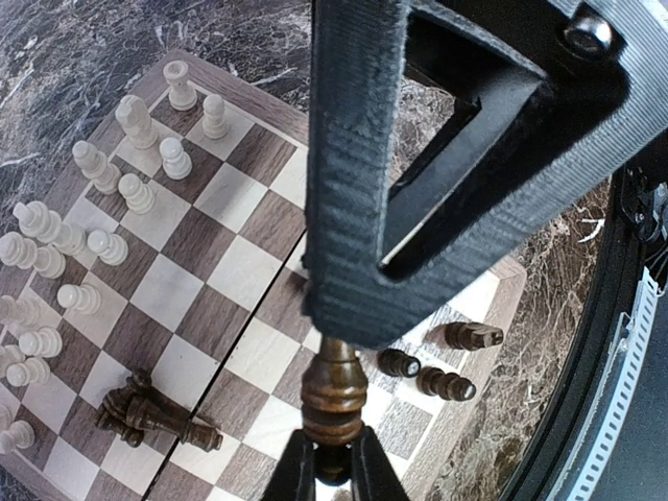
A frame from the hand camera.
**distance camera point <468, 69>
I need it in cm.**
8.5 centimetres

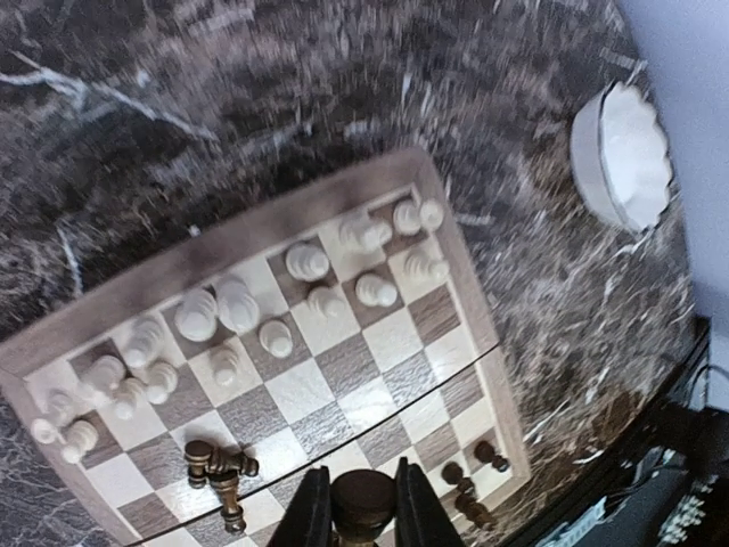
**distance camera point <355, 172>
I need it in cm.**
21.1 centimetres

